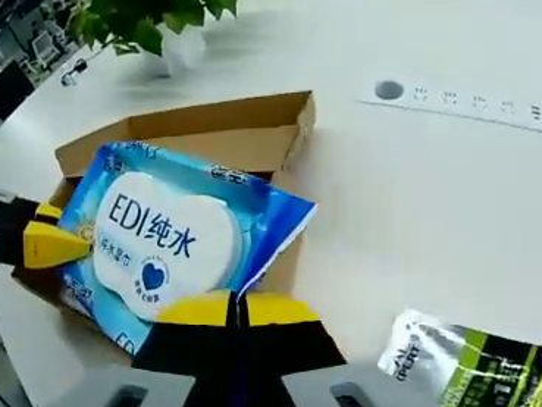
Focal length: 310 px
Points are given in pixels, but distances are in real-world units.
**Question:** What distance is there between the point at column 22, row 296 and the point at column 347, row 357? Write numbers in words.
**Answer:** Forty-seven centimetres

**Question:** Checking: how far is the point at column 269, row 21 from my camera right now? Write numbers in words.
**Answer:** Sixty-four centimetres

**Question:** ok so the point at column 153, row 24 and the point at column 360, row 249, which one is further away from the camera in this shot
**Answer:** The point at column 153, row 24

**Question:** From the camera's point of view, is the point at column 347, row 357 more than 40 centimetres away?
**Answer:** No

**Question:** What is the distance between the camera and the point at column 22, row 296? Write numbers in words.
**Answer:** Thirty-six centimetres

**Question:** I'm trying to tell which is farther from the camera, the point at column 332, row 282 or the point at column 347, row 75.
**Answer:** The point at column 347, row 75

